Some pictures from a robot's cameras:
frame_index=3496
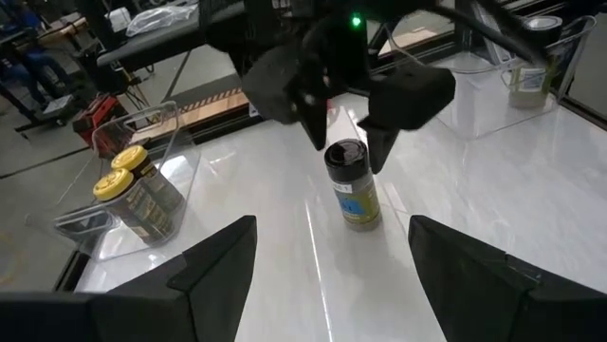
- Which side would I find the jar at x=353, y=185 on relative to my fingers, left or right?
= right
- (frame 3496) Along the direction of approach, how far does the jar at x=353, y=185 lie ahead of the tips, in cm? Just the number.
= 18.3
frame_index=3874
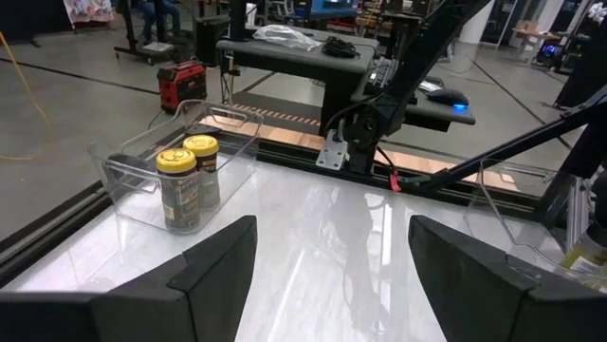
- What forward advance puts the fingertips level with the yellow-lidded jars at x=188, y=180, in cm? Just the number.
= 27.7
